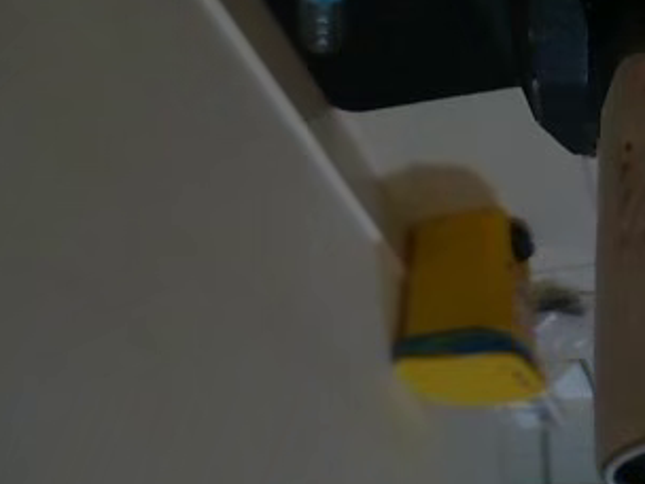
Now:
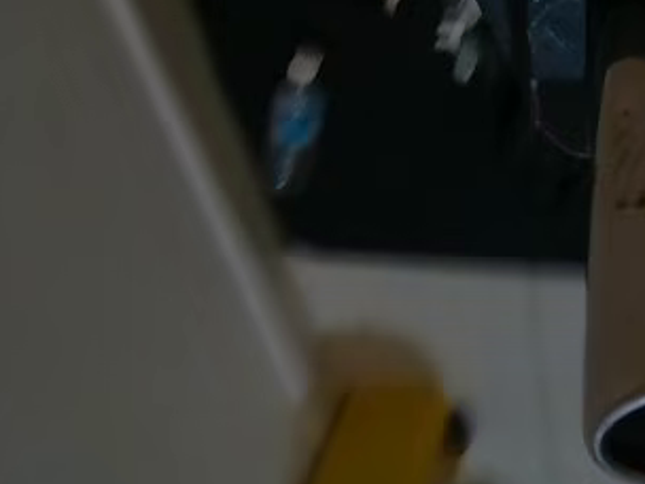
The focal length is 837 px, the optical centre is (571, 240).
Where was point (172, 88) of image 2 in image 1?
out of view
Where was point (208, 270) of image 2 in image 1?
[280, 138]
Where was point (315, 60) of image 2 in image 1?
out of view
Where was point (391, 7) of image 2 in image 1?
out of view
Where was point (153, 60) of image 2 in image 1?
out of view
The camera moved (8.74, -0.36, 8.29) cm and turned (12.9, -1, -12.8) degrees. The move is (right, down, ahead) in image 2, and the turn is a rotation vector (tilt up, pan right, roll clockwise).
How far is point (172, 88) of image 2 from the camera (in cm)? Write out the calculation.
Match in image 1: out of view, so can't triangulate
Estimated depth ~ 85.8 cm
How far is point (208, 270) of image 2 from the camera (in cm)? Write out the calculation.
Match in image 1: (280, 138)
Lens distortion: small
Corrected for the turn = (280, 138) rotated by (-12.9, 1, 12.8) degrees = (308, 266)
Parallax in x = 308 - 208 = 100 px
Pixels from centre = 308 - 571 = -263 px
Depth = (focal length * move right - pixels from centre * move ahead) / parallax = (837 * 8.74 - (-263) * 8.29) / 100 = (7315.38 - (-2180.27)) / 100 = 9495.65 / 100 = 95.0 cm
